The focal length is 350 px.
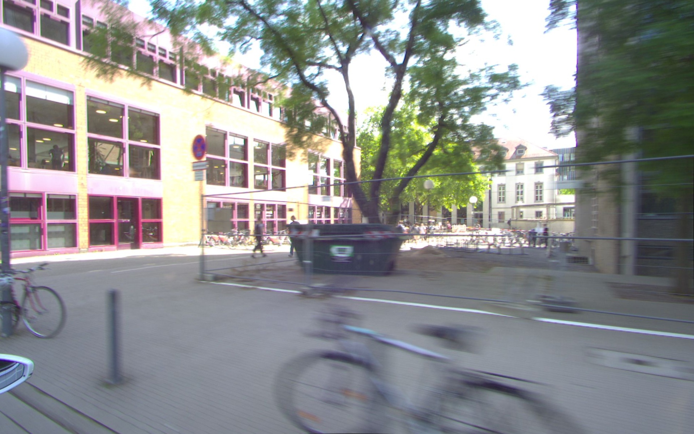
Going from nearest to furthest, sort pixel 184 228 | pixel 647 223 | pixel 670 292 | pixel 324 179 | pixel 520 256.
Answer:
1. pixel 670 292
2. pixel 647 223
3. pixel 520 256
4. pixel 184 228
5. pixel 324 179

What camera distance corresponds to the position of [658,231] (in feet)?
34.4

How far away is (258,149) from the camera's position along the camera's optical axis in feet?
101

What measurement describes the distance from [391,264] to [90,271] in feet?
30.0

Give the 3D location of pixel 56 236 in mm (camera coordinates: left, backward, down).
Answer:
(13214, -16142, 574)

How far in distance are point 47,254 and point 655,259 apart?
2292cm

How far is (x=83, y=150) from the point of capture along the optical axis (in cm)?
1691

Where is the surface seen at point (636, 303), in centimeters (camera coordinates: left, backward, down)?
(-452, -555, 120)

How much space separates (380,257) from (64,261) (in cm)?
1323

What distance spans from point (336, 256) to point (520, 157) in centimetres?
6345

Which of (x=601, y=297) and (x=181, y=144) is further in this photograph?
(x=181, y=144)

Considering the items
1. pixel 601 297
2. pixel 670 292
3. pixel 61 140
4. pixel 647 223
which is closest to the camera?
pixel 601 297

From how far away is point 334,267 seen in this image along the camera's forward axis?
8.63 metres

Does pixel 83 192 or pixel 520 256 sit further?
pixel 520 256

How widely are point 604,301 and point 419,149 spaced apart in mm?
13779

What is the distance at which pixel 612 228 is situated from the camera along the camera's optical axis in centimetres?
1201

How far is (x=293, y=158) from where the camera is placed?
39.7 feet

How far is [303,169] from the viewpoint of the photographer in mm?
31440

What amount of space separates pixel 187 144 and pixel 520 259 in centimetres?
2027

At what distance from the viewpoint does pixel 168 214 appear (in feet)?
67.5

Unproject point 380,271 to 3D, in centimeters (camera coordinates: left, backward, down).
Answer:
(-54, -591, 77)

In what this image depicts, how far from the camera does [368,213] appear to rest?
504 inches

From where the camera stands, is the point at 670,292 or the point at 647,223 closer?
the point at 670,292
